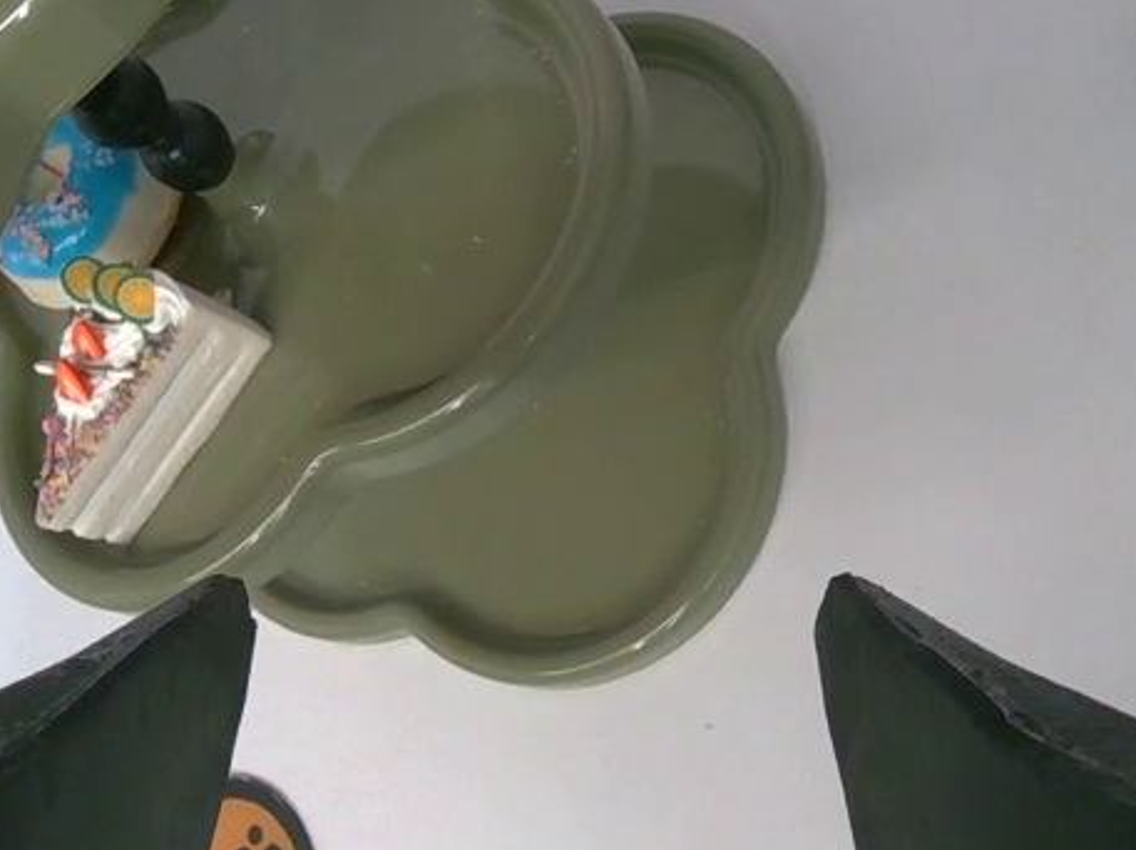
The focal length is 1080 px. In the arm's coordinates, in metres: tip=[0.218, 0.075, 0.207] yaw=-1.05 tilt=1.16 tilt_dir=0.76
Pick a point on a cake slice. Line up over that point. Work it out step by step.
Cake slice: pixel (160, 351)
Going straight down, the gripper lands at: (848, 653)
Error right in the picture: about -0.132 m
Error up in the picture: about 0.070 m
Picture right, in the arm's axes = (cos(yaw), sin(yaw)) = (cos(-1.05), sin(-1.05)) = (0.498, -0.867)
Picture up, in the arm's axes = (-sin(yaw), cos(yaw)) = (0.867, 0.498)
Move = error right * picture right + error up * picture up = -0.132 * (0.498, -0.867) + 0.070 * (0.867, 0.498) = (-0.005, 0.149) m
Goal = tip + move = (0.218, 0.075) + (-0.005, 0.149) = (0.213, 0.224) m
Distance to move = sqrt((-0.005)^2 + 0.149^2) = 0.149 m
Already lined up (within 0.02 m)? 0.149 >= 0.02, so no
